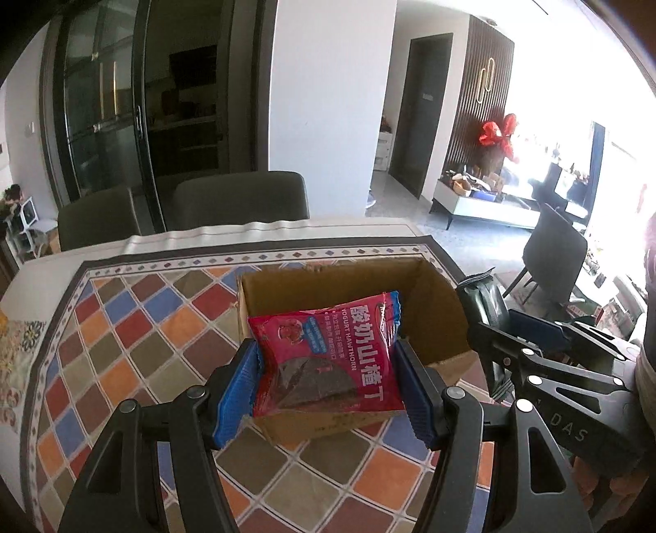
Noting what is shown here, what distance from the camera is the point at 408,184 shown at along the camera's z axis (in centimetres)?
300.4

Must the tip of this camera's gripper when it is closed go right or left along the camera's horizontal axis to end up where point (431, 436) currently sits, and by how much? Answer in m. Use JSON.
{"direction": "right", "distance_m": 0.032}

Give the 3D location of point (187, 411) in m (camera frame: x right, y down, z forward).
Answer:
(-0.043, 0.041, 0.062)

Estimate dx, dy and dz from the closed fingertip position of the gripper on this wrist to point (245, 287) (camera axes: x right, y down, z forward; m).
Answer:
(-0.085, -0.026, 0.130)

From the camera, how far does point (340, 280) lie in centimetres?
29.1

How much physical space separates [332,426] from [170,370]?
24.9 cm

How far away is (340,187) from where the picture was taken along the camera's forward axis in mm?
1400

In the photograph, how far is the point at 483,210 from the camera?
2113 millimetres

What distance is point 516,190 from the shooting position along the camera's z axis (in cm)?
239.4

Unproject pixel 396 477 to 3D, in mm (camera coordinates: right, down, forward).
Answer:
(87, 242, 227)

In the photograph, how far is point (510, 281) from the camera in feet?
5.682

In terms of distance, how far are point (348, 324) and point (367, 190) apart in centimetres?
146.7

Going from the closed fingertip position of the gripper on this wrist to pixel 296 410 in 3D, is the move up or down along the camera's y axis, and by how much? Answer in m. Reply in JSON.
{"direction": "down", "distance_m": 0.024}

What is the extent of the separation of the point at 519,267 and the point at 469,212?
29.69 inches

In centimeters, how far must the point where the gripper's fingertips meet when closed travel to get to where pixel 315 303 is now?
17.4

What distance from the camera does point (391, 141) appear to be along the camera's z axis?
3.072 meters

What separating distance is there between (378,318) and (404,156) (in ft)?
11.733

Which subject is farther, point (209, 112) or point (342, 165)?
point (209, 112)

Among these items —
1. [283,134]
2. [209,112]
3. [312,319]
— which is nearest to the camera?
[312,319]

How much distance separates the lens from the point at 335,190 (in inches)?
55.32

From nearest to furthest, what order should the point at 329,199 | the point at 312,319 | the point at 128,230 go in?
the point at 312,319 → the point at 128,230 → the point at 329,199

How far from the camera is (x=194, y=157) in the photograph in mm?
2619

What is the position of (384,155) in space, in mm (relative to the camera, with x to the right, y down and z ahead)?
(847, -1753, 3216)

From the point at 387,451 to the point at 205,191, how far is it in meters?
0.675

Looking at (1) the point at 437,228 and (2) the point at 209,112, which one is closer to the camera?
(1) the point at 437,228

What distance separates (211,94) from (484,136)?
3.147 meters
